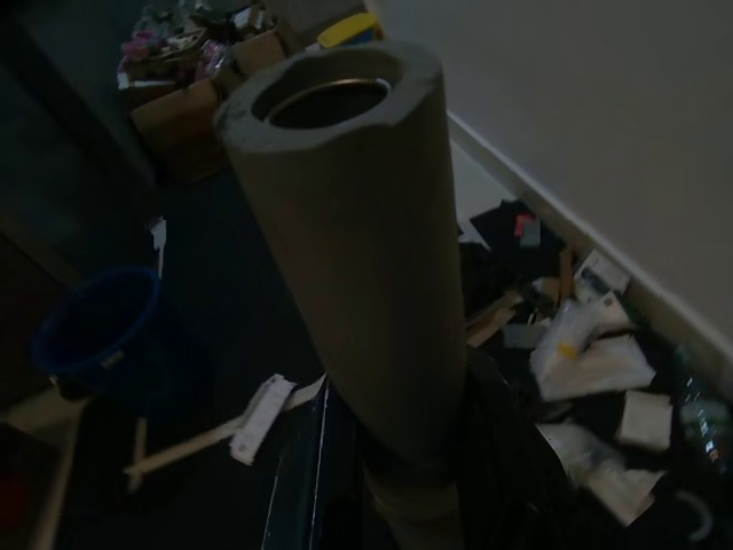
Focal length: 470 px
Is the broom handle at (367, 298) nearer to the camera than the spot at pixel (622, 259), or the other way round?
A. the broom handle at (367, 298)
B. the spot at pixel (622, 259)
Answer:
A
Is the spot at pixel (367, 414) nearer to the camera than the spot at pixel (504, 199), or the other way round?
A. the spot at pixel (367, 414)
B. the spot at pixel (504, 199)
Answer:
A
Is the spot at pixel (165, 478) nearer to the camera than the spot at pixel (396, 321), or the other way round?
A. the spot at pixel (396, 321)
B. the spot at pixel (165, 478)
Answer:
A
